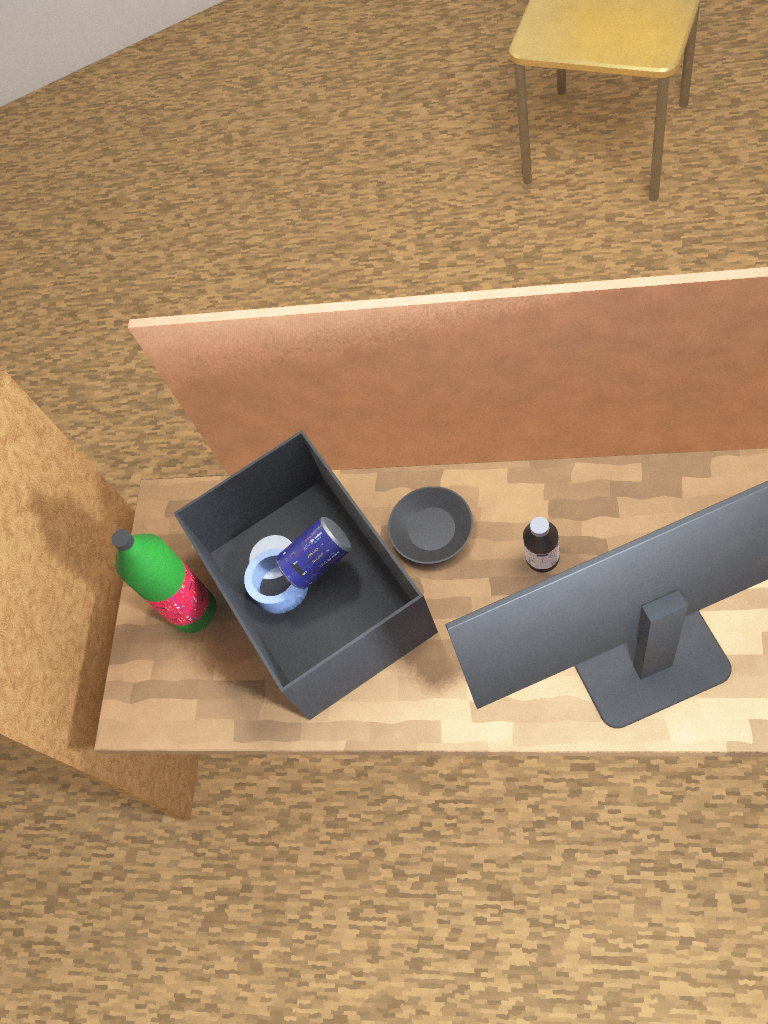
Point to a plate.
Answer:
(430,524)

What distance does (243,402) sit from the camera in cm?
212.6

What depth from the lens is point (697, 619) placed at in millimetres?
1572

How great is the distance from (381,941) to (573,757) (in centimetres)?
57.6

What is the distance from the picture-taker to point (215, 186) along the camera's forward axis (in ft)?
10.491

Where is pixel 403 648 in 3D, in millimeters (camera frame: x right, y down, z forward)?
(32, 226, 1620)

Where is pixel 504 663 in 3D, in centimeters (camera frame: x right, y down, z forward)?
(16.1, 20.3, 130.8)

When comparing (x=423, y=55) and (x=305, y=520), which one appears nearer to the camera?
(x=305, y=520)

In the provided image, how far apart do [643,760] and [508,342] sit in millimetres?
977

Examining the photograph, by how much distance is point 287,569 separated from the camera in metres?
1.615

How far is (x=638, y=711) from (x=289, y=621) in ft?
1.979

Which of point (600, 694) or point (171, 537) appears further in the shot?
point (171, 537)

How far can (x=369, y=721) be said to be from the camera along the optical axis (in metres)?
1.606

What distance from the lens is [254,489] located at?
1.724 metres

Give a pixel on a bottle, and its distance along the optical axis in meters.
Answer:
(541, 545), 1.581 meters

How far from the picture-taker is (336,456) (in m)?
2.324

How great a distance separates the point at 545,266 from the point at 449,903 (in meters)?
1.732

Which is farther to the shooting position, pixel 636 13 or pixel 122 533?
pixel 636 13

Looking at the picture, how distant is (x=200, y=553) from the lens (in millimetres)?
1608
